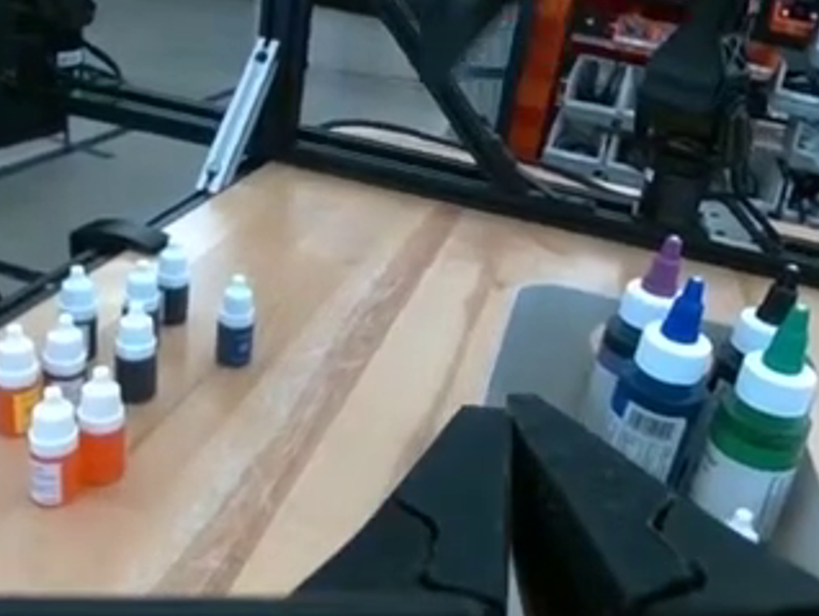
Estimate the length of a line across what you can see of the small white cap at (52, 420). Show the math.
Physical span ≈ 2.6 cm
Endpoints: (52, 387), (52, 457)
Span in the image = 457 − 387 = 70 px
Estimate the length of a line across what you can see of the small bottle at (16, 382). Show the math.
Physical span ≈ 4.8 cm
Endpoints: (16, 323), (16, 436)
Span in the image = 436 − 323 = 113 px
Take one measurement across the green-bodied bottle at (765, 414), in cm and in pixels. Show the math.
Physical span ≈ 3.2 cm
Endpoints: (723, 400), (808, 430)
Span in the image = √((808 − 723)² + (430 − 400)²) = 90 px
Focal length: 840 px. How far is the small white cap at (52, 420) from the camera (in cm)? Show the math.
Distance from the camera = focal length × physical span / span in the image = 840 × 2.6 / 70 = 31.2 cm
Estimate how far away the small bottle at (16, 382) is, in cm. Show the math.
Distance from the camera = focal length × physical span / span in the image = 840 × 4.8 / 113 = 35.7 cm
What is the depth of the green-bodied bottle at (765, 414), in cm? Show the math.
Distance from the camera = focal length × physical span / span in the image = 840 × 3.2 / 90 = 29.9 cm
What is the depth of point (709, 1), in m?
0.639
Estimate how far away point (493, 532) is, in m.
0.068
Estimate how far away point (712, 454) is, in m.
0.326
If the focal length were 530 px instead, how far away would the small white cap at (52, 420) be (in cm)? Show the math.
Distance from the camera = focal length × physical span / span in the image = 530 × 2.6 / 70 = 19.7 cm
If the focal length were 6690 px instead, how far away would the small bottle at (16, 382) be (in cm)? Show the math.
Distance from the camera = focal length × physical span / span in the image = 6690 × 4.8 / 113 = 284.2 cm
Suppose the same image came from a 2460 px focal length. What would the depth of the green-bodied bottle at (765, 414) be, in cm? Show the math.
Distance from the camera = focal length × physical span / span in the image = 2460 × 3.2 / 90 = 87.5 cm
